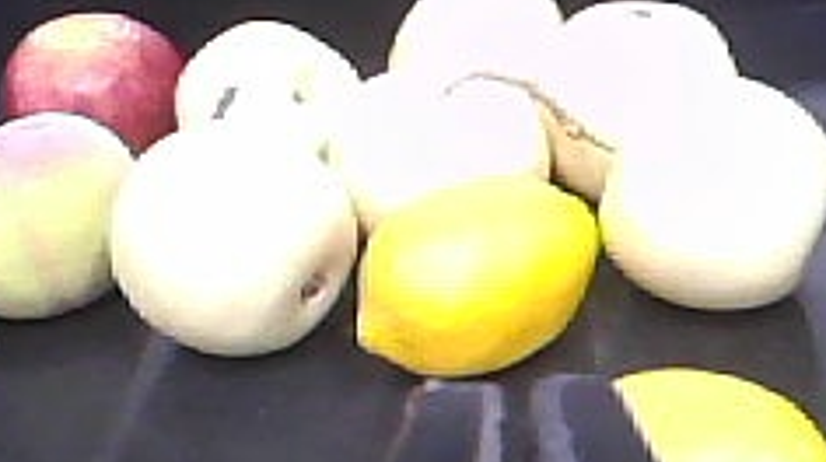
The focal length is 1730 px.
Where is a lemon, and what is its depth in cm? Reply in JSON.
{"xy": [477, 271], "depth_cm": 57.2}
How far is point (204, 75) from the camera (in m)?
0.70
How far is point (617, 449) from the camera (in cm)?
10.6
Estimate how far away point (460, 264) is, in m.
0.57
